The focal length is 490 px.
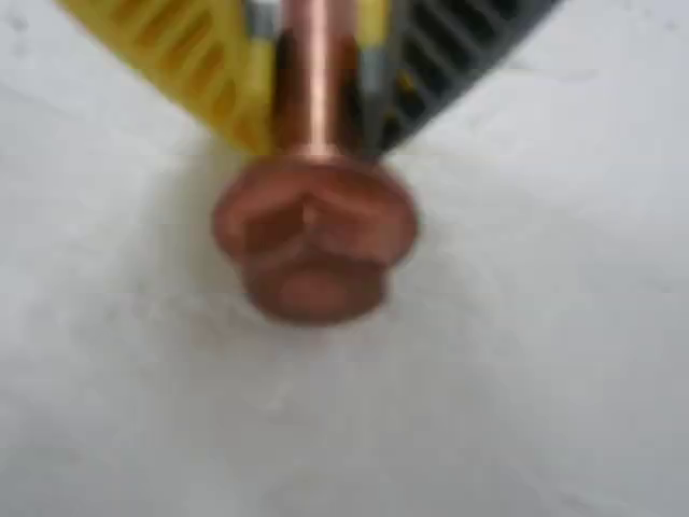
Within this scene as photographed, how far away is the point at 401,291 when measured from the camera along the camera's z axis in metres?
0.107

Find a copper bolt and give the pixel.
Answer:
(314,242)

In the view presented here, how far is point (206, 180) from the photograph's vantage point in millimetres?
103
